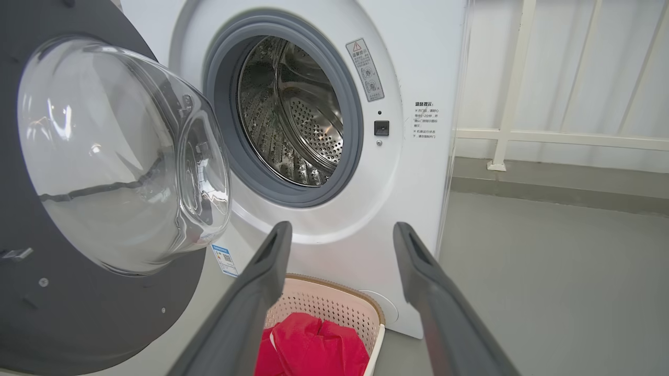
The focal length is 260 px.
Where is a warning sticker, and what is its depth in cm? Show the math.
Location: (356, 47)
Opposite edges: (354, 41), (378, 99)
Size in the image = sqrt((378 - 354)**2 + (99 - 41)**2) = 63 px
Real size ~ 8.1 cm
Depth = focal length * real size / size in the image = 260 * 8.1 / 63 = 33.4 cm
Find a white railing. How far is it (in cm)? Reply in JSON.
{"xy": [503, 133], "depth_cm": 93.4}
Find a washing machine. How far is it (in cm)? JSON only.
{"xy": [289, 90], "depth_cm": 70.6}
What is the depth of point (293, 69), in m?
0.670
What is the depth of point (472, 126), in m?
1.049
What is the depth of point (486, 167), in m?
1.030
